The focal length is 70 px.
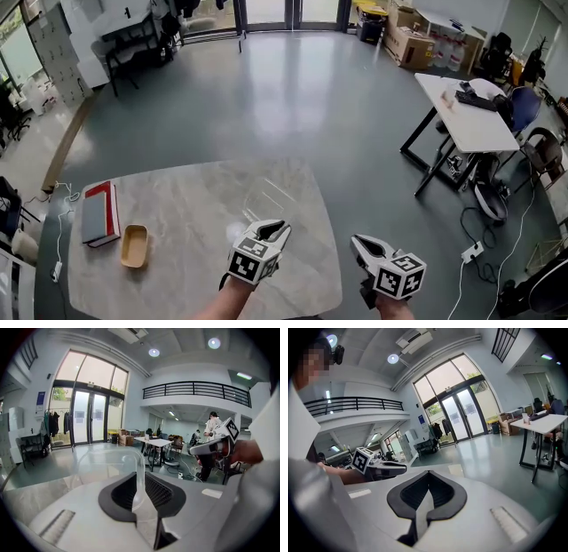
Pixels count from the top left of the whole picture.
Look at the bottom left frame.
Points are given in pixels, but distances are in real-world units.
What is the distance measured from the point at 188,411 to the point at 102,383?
5.136 m

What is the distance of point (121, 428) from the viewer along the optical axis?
3723 mm

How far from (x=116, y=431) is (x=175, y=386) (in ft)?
13.182

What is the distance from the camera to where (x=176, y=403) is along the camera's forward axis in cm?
267.8

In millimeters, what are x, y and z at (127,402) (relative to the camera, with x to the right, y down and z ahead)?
(-631, -2066, 3291)

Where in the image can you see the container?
[107, 465]

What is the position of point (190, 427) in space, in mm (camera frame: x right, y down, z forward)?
(5093, -1231, 5567)

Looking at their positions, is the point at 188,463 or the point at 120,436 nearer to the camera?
the point at 188,463

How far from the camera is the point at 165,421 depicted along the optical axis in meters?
6.993

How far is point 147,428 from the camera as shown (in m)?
5.163

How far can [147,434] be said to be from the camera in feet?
4.537

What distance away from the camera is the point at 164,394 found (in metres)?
3.078

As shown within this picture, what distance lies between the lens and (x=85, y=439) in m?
2.437

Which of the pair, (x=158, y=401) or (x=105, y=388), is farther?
(x=158, y=401)

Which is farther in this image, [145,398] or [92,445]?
[145,398]

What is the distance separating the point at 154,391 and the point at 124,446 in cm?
360.9

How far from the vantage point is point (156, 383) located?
128.02 inches

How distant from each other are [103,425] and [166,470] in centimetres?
319.4
